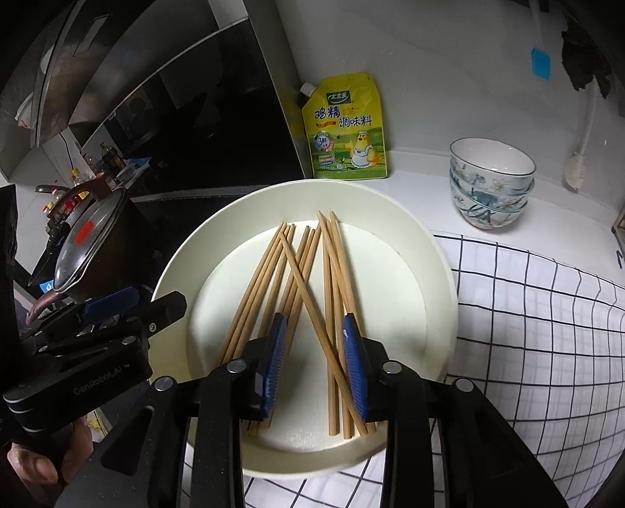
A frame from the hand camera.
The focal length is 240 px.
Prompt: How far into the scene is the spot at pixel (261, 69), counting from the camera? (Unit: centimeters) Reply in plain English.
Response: It's about 22.8 centimetres away.

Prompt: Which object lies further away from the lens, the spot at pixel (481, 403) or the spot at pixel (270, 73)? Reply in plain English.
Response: I'd go with the spot at pixel (270, 73).

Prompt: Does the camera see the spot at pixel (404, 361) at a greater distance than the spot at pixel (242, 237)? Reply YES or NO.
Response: NO

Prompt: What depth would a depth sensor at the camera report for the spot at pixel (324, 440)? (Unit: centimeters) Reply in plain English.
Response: Roughly 16.2 centimetres from the viewpoint.

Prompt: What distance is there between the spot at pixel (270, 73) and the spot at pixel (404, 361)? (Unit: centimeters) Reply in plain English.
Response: Somewhere around 36.2 centimetres.

